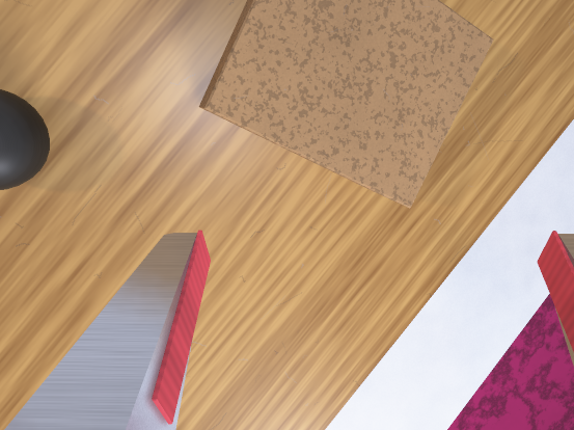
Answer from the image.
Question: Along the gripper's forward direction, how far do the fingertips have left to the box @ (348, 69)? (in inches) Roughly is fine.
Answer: 4

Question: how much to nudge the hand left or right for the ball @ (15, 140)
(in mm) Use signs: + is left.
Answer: +115

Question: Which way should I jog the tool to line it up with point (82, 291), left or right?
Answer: left

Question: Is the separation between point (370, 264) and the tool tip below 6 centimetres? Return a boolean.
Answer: false

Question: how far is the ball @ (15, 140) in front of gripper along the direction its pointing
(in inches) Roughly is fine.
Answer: 2

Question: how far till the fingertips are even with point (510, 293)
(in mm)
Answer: 94

